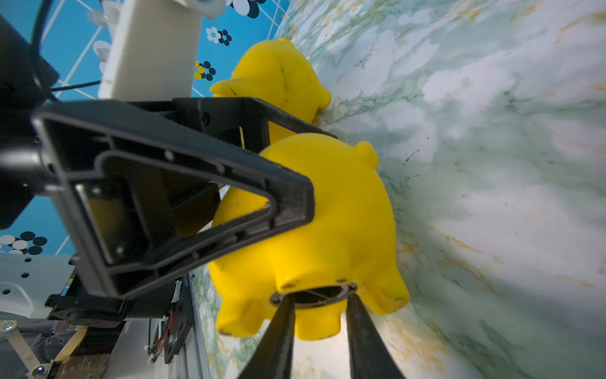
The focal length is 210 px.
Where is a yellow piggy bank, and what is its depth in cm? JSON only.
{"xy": [333, 255], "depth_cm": 8.2}
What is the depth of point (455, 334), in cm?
10.5
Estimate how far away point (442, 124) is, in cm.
15.0
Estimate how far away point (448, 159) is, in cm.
13.9
